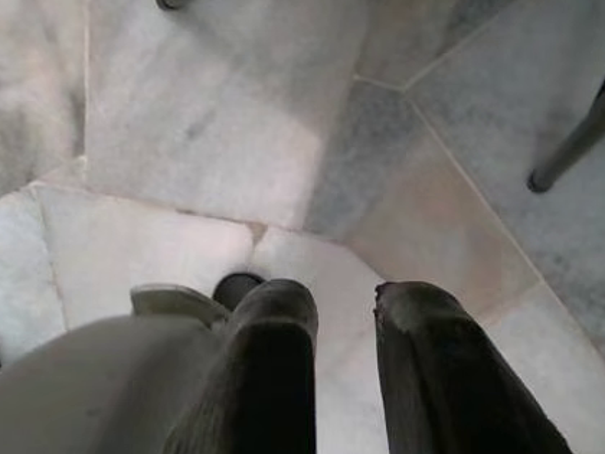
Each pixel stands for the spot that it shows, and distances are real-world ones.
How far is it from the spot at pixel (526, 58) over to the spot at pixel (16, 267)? 0.594 metres
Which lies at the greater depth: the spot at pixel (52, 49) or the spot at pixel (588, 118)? The spot at pixel (52, 49)
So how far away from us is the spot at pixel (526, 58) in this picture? 0.633 metres
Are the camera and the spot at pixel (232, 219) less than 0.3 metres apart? No
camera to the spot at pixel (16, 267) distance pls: 0.624 metres
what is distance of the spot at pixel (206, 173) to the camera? 0.631 metres
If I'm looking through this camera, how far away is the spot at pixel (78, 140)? 0.629 metres
